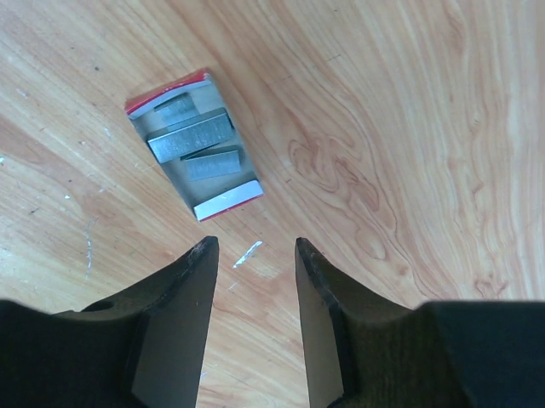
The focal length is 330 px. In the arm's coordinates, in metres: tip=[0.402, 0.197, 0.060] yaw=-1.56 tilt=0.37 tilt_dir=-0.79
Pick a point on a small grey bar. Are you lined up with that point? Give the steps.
Small grey bar: pixel (179, 140)
Where the gripper would land: (240, 201)
Offset right in the picture: about -0.026 m
Offset up in the picture: about 0.039 m
Picture right, in the arm's axes = (cos(yaw), sin(yaw)) = (cos(-1.56), sin(-1.56)) = (0.011, -1.000)
Picture up, in the arm's axes = (-sin(yaw), cos(yaw)) = (1.000, 0.011)
Move = offset right * picture right + offset up * picture up = -0.026 * (0.011, -1.000) + 0.039 * (1.000, 0.011) = (0.039, 0.026) m
Target = tip + move = (0.402, 0.197) + (0.039, 0.026) = (0.441, 0.223) m
Length of the move = sqrt(0.039^2 + 0.026^2) = 0.047 m
Lined up (within 0.02 m)? 0.047 >= 0.02, so no
